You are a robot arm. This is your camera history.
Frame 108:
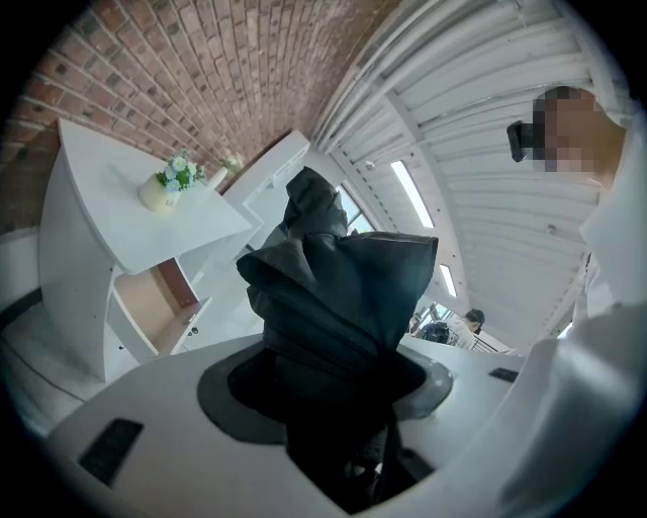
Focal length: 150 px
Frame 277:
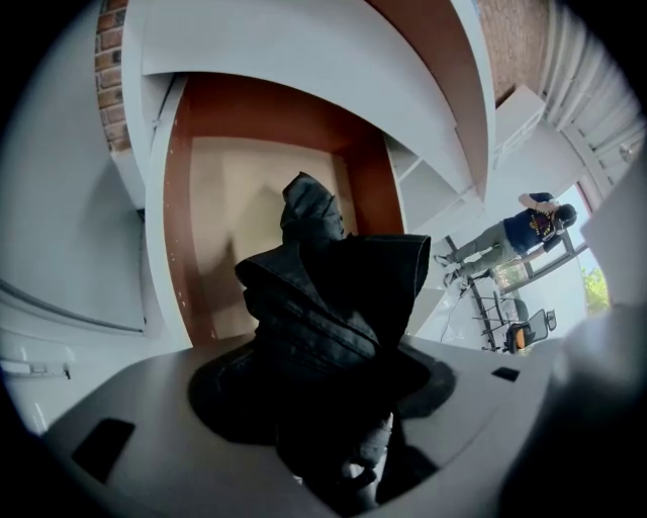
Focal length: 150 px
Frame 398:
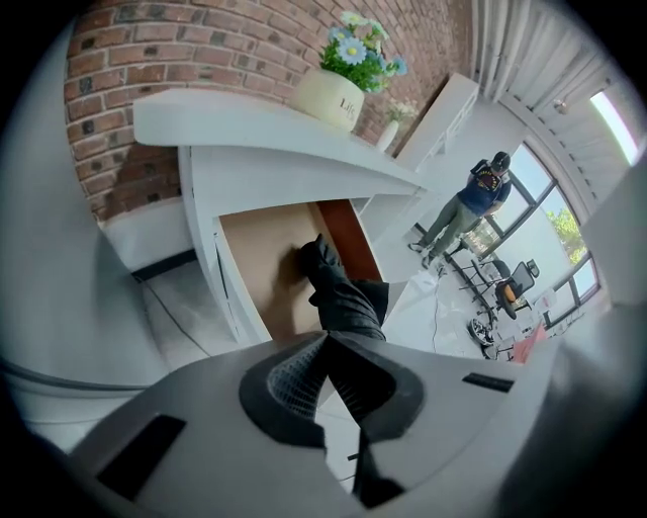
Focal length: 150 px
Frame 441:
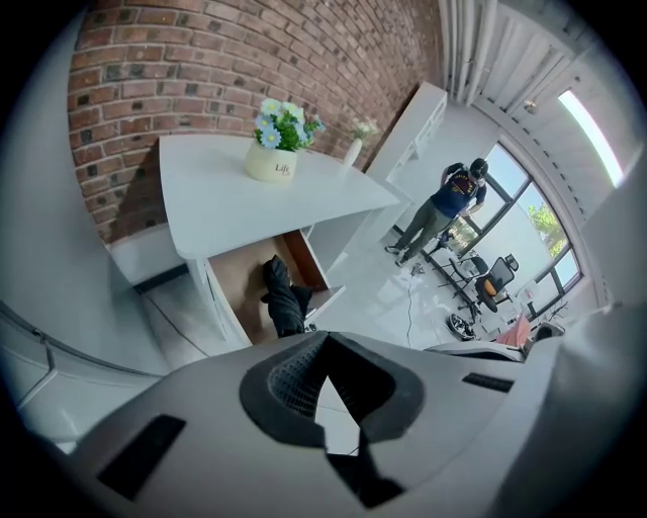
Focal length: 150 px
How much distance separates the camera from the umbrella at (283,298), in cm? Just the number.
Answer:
30.6
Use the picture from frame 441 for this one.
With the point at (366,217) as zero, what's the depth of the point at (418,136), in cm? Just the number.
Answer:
31.3
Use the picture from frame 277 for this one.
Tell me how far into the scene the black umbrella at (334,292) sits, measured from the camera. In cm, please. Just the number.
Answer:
8.2
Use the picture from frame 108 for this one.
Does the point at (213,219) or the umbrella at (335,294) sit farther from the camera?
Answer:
point at (213,219)
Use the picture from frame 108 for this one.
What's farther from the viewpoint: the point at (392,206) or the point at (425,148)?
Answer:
point at (392,206)
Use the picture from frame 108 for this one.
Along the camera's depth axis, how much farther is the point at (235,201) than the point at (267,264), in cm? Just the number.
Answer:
158.8
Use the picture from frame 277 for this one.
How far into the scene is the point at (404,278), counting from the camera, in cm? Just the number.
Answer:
7.2
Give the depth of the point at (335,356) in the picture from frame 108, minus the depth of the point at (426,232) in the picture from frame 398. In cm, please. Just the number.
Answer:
-231.9
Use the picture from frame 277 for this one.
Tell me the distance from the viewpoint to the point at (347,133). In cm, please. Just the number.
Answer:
21.9
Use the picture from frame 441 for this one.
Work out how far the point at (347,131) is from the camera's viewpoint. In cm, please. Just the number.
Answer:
97.7
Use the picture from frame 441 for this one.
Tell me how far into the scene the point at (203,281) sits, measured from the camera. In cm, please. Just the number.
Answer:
27.1
